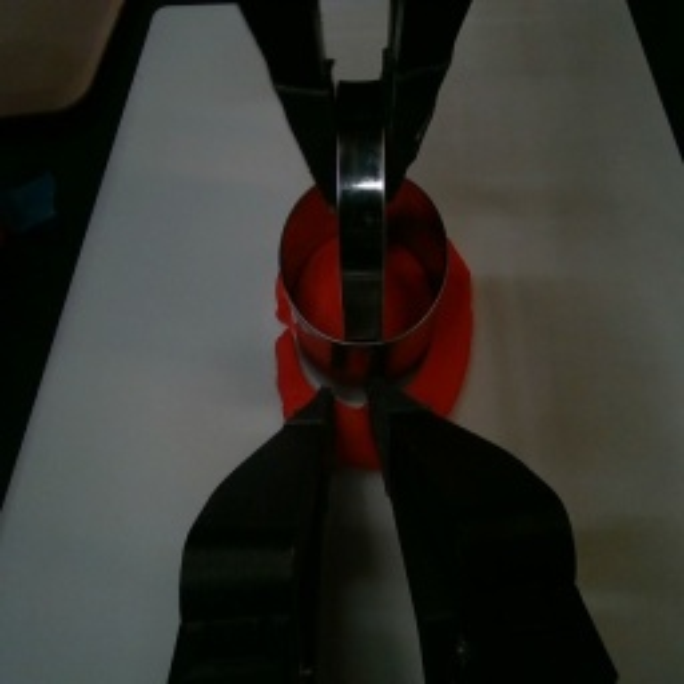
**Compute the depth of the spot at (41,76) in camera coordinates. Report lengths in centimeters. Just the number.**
23.1

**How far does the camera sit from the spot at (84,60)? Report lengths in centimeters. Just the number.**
23.3

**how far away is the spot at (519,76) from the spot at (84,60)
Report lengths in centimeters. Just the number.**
23.4

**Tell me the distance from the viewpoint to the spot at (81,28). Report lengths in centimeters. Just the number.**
24.5

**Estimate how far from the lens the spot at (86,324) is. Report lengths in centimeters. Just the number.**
16.5

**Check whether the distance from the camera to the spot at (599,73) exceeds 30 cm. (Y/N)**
N

